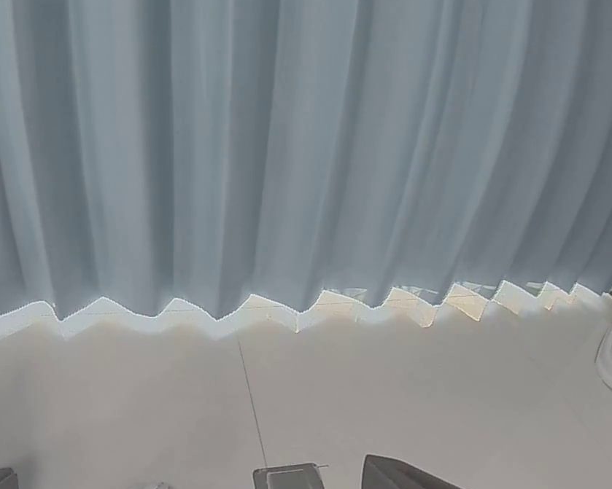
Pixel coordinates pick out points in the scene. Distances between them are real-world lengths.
Q: distance between point 60,22 and point 524,170? No need to be exact. Write numbers in words. -> one hundred one centimetres
Give me the depth of point 59,87. No need to be exact. Write numbers in words. -> fifty-eight centimetres
Estimate the distance from the camera to point 454,224. No need to be exact. Write numbers in words. -> eighty-nine centimetres
